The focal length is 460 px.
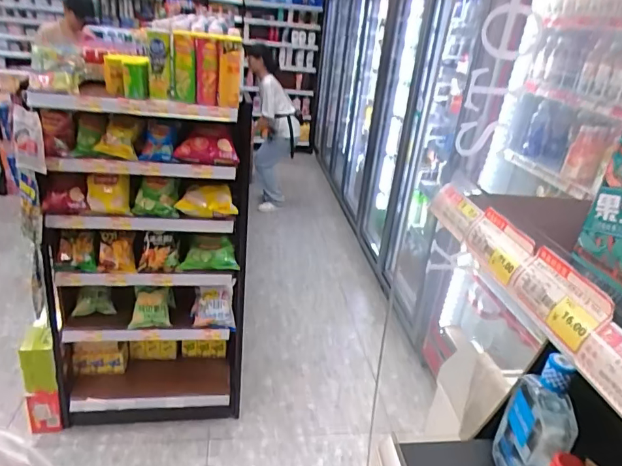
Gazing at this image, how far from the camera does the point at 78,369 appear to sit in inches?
81.51

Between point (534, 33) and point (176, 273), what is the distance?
5.725 feet

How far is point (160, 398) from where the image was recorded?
6.663 feet

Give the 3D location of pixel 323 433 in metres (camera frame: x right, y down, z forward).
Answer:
(0.058, 0.921, 2.126)

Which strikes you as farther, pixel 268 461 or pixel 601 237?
pixel 268 461

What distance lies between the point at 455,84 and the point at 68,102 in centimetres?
198.5

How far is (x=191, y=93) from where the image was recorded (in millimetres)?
1533

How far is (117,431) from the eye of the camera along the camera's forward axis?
203.4cm

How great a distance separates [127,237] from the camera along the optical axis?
174.9 centimetres

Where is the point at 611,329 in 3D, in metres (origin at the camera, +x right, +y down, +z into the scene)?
(0.159, 0.051, 0.246)

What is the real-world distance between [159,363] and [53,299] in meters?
0.61

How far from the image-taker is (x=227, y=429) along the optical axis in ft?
7.15

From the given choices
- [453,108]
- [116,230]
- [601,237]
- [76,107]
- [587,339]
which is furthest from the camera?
[453,108]

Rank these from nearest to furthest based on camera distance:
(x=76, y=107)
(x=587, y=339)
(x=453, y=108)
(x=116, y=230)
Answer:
(x=587, y=339), (x=76, y=107), (x=116, y=230), (x=453, y=108)

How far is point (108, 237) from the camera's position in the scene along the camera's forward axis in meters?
1.72

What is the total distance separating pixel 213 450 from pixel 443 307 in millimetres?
1407

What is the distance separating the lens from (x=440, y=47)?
2.67 metres

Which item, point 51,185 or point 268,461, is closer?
point 51,185

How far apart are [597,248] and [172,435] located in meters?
2.18

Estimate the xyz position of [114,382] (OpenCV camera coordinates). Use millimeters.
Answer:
(-882, 670, 2083)

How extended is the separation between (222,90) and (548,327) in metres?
1.51

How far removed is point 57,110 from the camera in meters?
1.48
